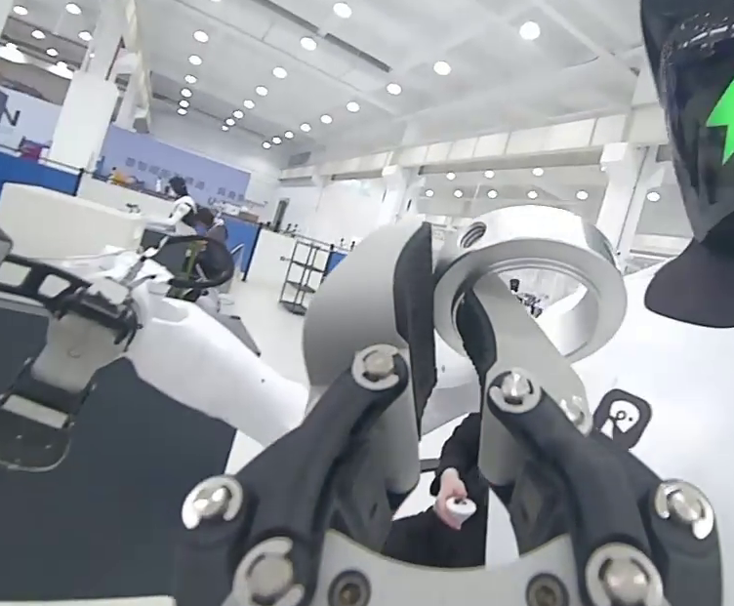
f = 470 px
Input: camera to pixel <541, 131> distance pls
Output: ~619 centimeters.
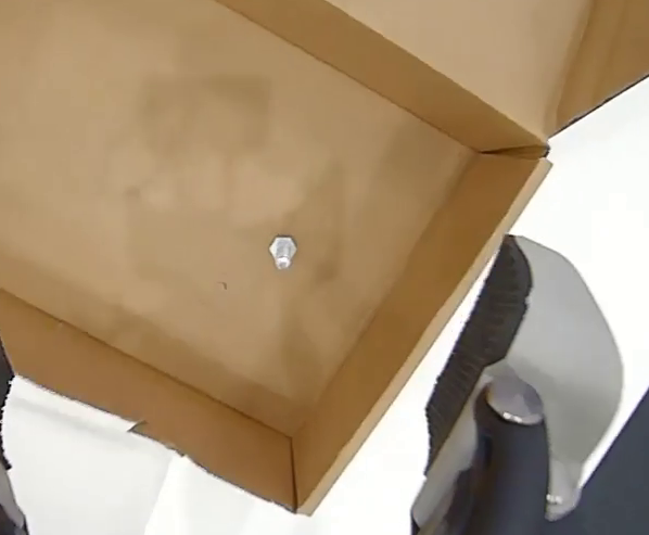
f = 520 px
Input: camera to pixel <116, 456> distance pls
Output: ~33 centimeters.
